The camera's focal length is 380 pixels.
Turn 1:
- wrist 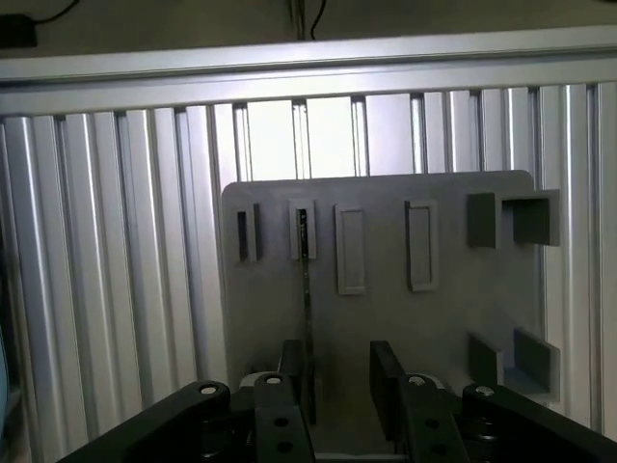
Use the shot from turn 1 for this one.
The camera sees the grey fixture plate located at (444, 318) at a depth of 25 cm.
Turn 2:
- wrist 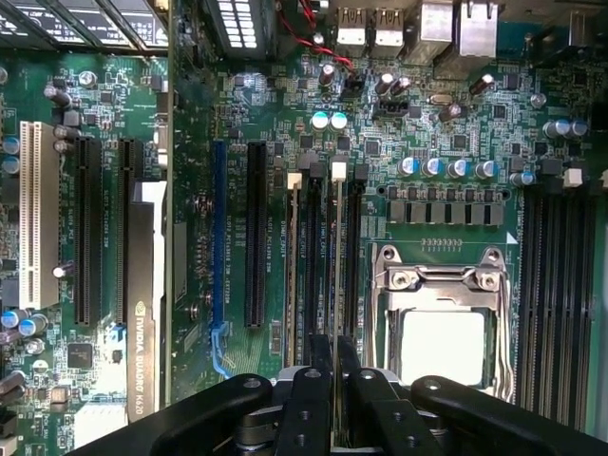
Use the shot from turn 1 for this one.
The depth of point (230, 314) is 25 cm.
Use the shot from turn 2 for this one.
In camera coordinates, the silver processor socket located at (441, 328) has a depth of 19 cm.
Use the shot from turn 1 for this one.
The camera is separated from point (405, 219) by 25 cm.
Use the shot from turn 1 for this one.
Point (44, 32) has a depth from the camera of 110 cm.
